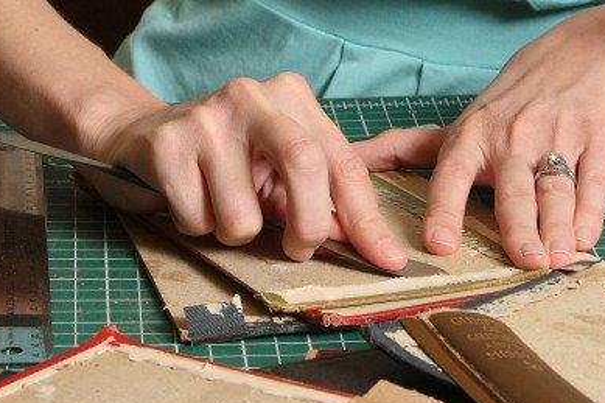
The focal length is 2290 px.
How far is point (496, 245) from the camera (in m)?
1.001
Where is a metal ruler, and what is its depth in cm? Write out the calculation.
Location: (6, 257)
Opposite edges: (3, 143), (11, 364)
Size in pixels = sqrt((11 - 3)^2 + (364 - 143)^2) = 221 px
True size ≈ 9.6 cm
Distance from the camera = focal length * true size / size in pixels = 2290 * 9.6 / 221 = 99.5 cm
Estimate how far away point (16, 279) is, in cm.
97.5
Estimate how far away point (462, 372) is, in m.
0.829
